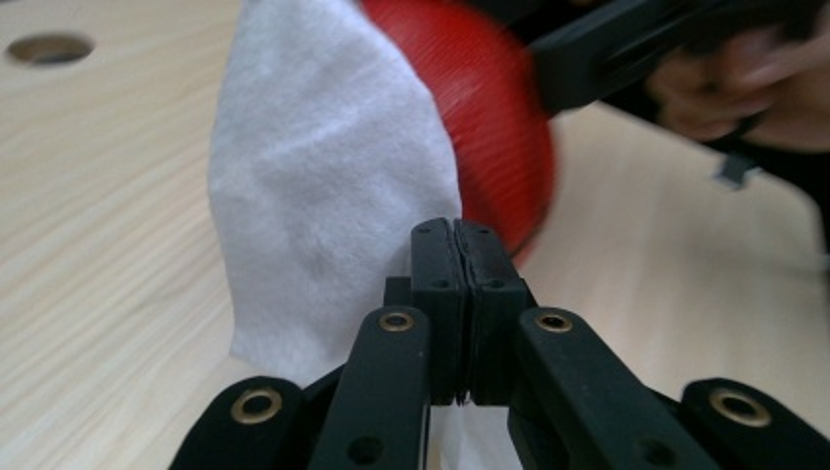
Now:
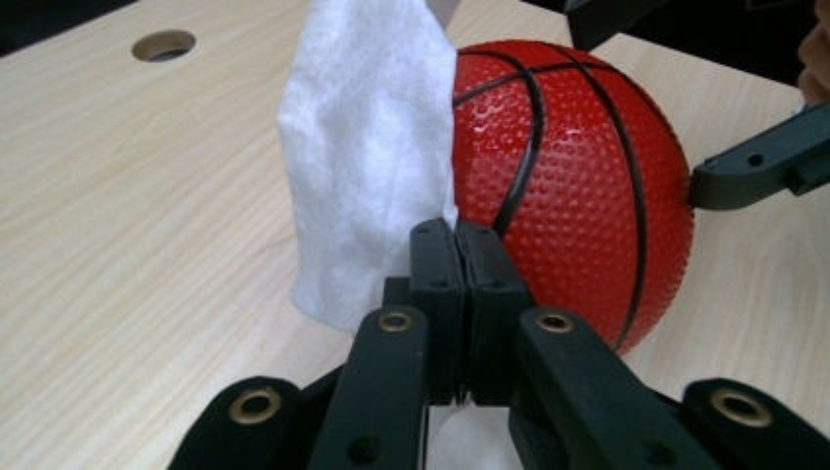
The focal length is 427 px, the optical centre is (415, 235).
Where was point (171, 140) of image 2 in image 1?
[41, 160]
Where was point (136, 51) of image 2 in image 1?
[14, 50]
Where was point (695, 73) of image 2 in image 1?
[627, 129]
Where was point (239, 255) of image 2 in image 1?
[112, 311]
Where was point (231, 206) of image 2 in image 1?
[111, 247]
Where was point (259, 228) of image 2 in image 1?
[143, 275]
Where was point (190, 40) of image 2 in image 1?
[89, 44]
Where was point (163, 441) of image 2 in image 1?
out of view
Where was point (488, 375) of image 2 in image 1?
on the gripper
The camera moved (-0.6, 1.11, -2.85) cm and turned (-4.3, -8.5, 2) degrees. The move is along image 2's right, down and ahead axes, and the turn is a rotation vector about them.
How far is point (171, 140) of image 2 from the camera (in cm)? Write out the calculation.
In image 1: (41, 160)
Lens distortion: small
With the camera's turn undone = (41, 160) rotated by (4.3, 8.5, -2) degrees = (134, 147)
Shift in x = 134 - 171 = -37 px
Pixels from centre = 134 - 415 = -281 px
Depth = (focal length × move right - pixels from centre × move ahead) / shift = (427 × (-0.6) - (-281) × (-2.85)) / (-37) = (-256.2 - 800.85) / (-37) = -1057.05 / (-37) = 28.6 cm
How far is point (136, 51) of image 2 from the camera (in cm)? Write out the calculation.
In image 1: (14, 50)
Lens distortion: small
With the camera's turn undone = (14, 50) rotated by (4.3, 8.5, -2) degrees = (103, 47)
Shift in x = 103 - 136 = -33 px
Pixels from centre = 103 - 415 = -312 px
Depth = (focal length × move right - pixels from centre × move ahead) / shift = (427 × (-0.6) - (-312) × (-2.85)) / (-33) = (-256.2 - 889.2) / (-33) = -1145.4 / (-33) = 34.7 cm
